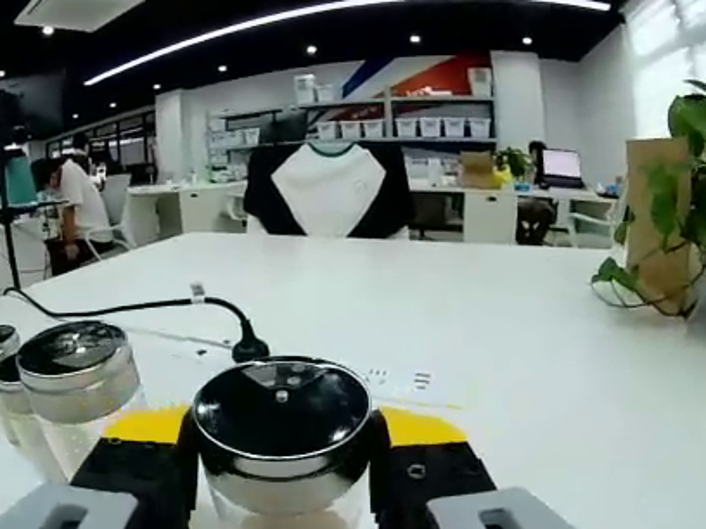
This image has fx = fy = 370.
[INFO] pixel (357,199) observed depth: 100 cm
[INFO] pixel (298,11) observed depth: 294 cm
[INFO] pixel (547,312) observed depth: 45 cm
[INFO] pixel (367,339) observed depth: 39 cm
[INFO] pixel (35,268) observed depth: 147 cm
[INFO] pixel (423,45) observed depth: 431 cm
[INFO] depth reading for pixel (320,419): 9 cm
